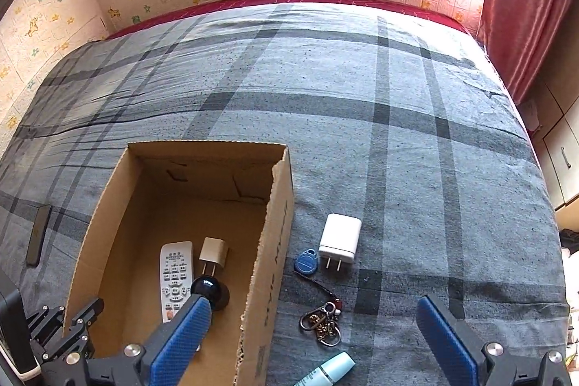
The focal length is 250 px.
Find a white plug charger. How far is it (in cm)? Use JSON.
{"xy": [341, 234], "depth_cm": 28.9}
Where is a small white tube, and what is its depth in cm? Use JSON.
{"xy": [323, 378], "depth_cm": 22.4}
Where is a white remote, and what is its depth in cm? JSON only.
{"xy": [176, 262], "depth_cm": 26.8}
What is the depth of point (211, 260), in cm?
26.8
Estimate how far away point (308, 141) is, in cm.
36.9
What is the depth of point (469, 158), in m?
0.36
